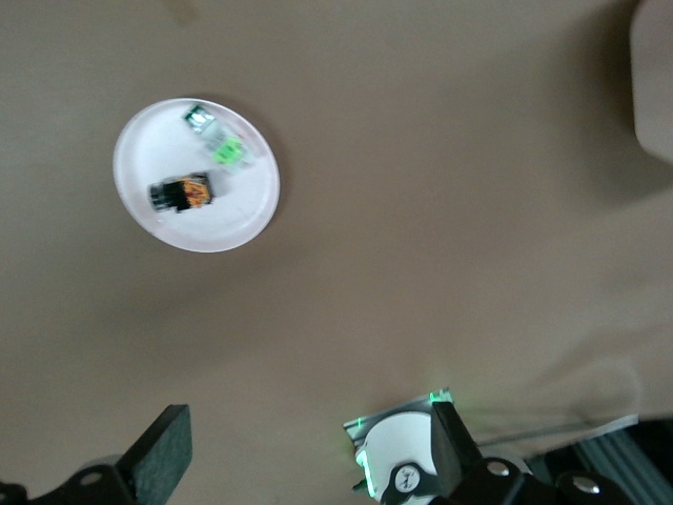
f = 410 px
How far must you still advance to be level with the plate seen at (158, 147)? Roughly 32.0 cm ahead of the tips.
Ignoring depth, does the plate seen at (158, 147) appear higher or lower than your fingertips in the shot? The plate seen at (158, 147) is higher in the shot.
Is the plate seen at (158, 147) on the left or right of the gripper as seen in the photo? That's left.
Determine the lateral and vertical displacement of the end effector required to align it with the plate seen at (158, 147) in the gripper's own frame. You'd move 20.0 cm to the left and 16.1 cm up.
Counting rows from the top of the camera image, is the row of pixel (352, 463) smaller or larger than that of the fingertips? The row number is larger for pixel (352, 463).
